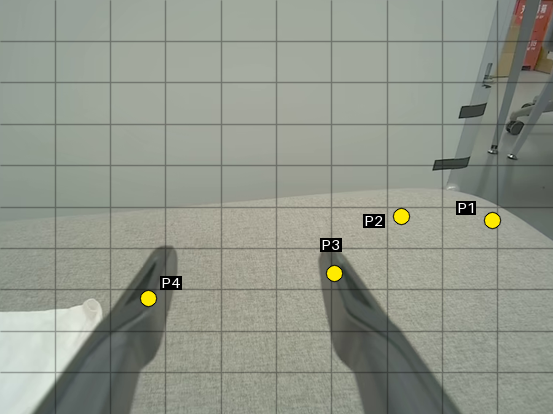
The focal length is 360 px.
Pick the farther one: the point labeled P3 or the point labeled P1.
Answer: the point labeled P1
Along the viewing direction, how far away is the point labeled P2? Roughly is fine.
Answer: 372 mm
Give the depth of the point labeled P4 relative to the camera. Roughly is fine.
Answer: 81 mm
